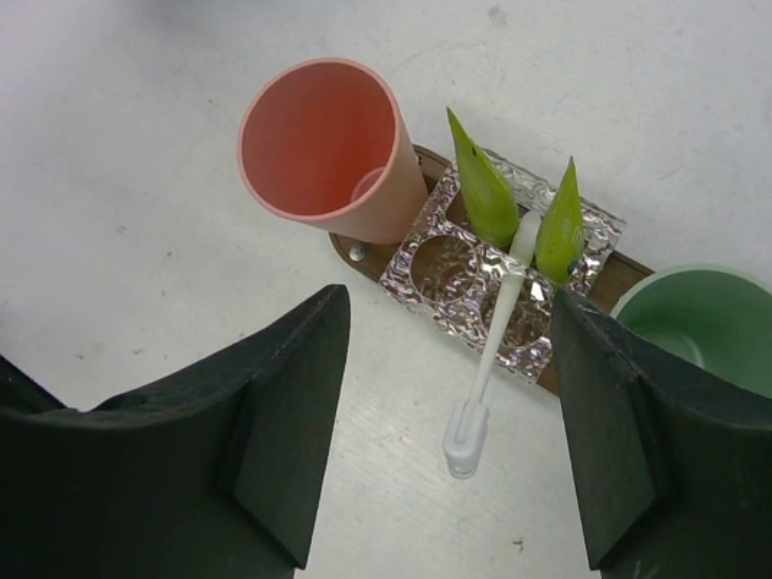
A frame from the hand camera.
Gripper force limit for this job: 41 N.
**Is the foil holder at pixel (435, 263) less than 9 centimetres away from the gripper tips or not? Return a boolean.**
false

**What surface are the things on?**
They are on a whitish surface with small marks and specks.

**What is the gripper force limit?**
The gripper force limit is 41 N.

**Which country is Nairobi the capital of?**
Nairobi is the capital of Kenya.

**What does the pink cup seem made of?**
Plastic

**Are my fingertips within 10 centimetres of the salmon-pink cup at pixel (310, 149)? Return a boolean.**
false

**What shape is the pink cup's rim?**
Round

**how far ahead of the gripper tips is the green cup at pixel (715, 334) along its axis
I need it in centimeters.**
About 7.8 centimetres along the axis.

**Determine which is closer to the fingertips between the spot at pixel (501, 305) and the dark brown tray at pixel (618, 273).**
It's the spot at pixel (501, 305) that's closer.

